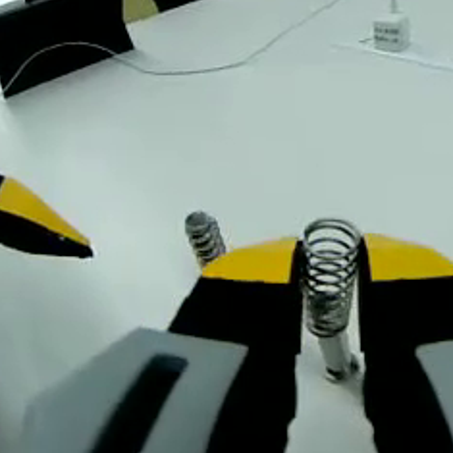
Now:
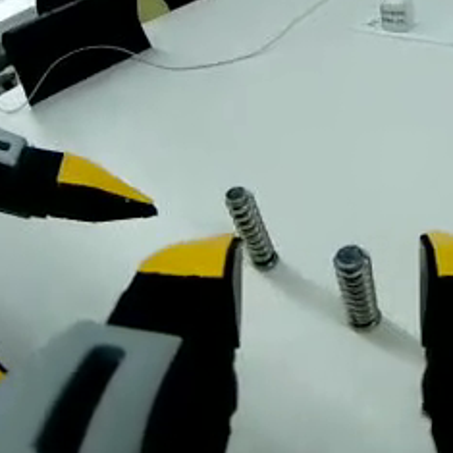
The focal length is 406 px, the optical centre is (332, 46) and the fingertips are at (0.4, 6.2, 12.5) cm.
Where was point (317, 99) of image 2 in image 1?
[300, 116]
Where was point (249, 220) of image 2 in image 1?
[211, 250]
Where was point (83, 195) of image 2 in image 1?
[18, 225]
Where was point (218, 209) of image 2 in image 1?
[182, 230]
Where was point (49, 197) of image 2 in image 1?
out of view
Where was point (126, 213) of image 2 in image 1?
[61, 250]
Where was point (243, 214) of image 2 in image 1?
[204, 243]
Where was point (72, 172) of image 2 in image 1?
[9, 199]
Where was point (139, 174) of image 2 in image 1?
[98, 185]
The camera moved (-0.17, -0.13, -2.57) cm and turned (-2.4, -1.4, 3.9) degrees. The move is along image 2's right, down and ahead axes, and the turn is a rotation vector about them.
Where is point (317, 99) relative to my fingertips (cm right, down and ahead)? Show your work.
Same point in image 1: (300, 116)
Lens distortion: small
Corrected for the turn = (300, 116) rotated by (2.4, 1.4, -3.9) degrees = (314, 100)
Shift in x = 314 − 317 = -3 px, too small to triangulate
Estimated depth ≈ 38.5 cm
Right of the camera = (x − centre x) × depth / focal length = (317 − 332) × 38.5 / 406 = -1.4 cm
Down from the camera = (y − centre y) × depth / focal length = (99 − 46) × 38.5 / 406 = 5.0 cm
From the fingertips = (right, down, depth) − fingertips = (-1.4, 5.0, 38.5) − (0.4, 6.2, 12.5) = (-1.8, -1.2, 26.0) cm
Between the fingers? no
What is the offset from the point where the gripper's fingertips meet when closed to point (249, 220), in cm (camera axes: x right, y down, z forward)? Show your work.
Same point in image 1: (211, 250)
Lens distortion: too large to triangulate
Estimated depth ≈ 19.3 cm
Right of the camera ≈ -4.3 cm
Down from the camera ≈ 9.0 cm
From the fingertips = (right, down, depth) − fingertips = (-4.3, 9.0, 19.3) − (0.4, 6.2, 12.5) = (-4.7, 2.8, 6.8) cm
Between the fingers? no
